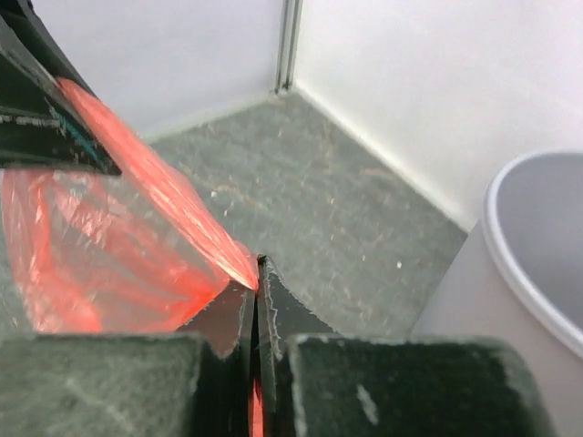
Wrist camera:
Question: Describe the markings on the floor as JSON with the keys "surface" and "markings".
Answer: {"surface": "floor", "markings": "scattered pale specks and scuffs"}

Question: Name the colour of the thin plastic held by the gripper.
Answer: The thin plastic is a translucent orange-red.

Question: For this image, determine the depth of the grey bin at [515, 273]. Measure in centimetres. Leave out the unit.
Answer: 29.5

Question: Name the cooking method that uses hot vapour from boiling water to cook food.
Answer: Steaming

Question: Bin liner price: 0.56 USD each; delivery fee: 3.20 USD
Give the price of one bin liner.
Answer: One bin liner costs 0.56 USD.

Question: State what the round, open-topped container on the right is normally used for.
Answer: Holding rubbish

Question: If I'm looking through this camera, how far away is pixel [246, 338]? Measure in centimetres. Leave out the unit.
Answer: 7.4

